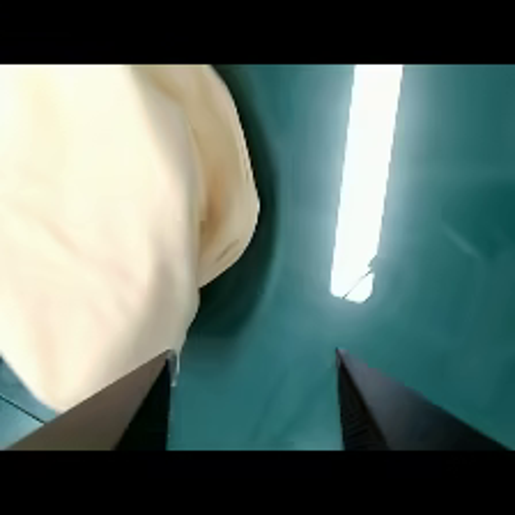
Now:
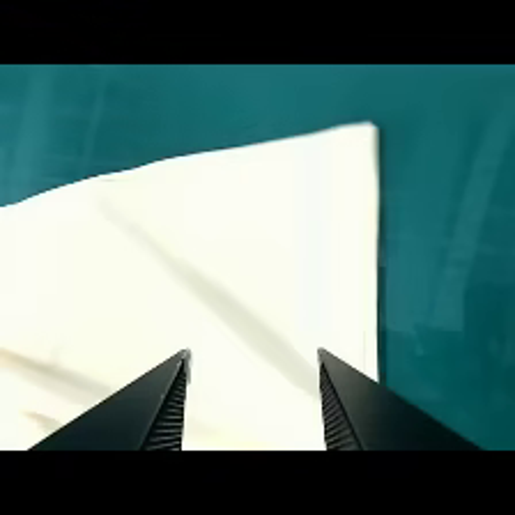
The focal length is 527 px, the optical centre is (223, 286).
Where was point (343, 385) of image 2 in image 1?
on the gripper
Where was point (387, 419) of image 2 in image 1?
on the gripper
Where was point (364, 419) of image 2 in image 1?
on the gripper
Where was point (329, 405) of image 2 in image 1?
on the gripper
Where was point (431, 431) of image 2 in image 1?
on the gripper
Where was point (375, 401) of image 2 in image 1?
on the gripper
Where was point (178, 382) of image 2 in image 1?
on the gripper
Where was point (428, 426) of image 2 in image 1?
on the gripper
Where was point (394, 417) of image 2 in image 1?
on the gripper
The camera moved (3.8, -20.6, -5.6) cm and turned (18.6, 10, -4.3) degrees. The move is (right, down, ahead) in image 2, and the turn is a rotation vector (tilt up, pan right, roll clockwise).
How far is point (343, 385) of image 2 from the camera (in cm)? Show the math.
Same point in image 1: it moves with the camera, so can't triangulate
Depth: about 13.7 cm
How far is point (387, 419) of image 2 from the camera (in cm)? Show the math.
Same point in image 1: it moves with the camera, so can't triangulate
Depth: about 11.5 cm
